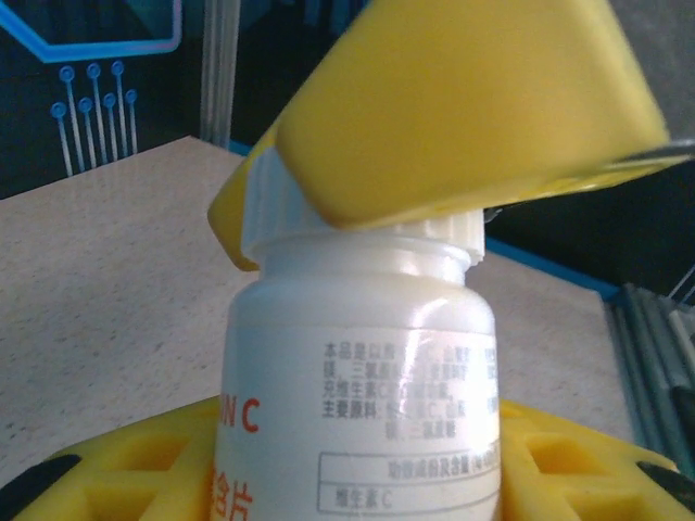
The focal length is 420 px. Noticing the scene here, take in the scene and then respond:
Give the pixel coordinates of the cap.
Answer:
[315, 223]

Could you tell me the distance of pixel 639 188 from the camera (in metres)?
0.571

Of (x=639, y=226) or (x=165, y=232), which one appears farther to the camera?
(x=639, y=226)

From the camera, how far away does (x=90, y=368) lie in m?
0.328

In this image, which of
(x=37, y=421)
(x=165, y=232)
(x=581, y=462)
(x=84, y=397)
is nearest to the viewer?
(x=581, y=462)

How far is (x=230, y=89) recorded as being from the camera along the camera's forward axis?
28.47 inches

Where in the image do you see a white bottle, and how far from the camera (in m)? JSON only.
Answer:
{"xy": [358, 358], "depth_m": 0.055}

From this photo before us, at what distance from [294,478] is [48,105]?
1.934ft

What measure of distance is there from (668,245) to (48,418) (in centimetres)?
73.8

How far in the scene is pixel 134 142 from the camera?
0.626 m

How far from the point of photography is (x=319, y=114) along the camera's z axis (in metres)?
0.047

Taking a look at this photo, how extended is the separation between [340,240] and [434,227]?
1.5 centimetres

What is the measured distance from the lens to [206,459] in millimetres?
66

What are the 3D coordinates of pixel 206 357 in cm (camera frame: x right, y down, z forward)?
(-12.0, 8.4, 36.1)

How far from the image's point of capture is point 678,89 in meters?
0.046

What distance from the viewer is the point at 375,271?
6.0 cm

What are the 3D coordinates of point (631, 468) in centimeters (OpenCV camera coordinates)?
(4.2, 3.1, 6.1)

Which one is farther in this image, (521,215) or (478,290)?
(521,215)

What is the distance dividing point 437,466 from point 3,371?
37.3 cm
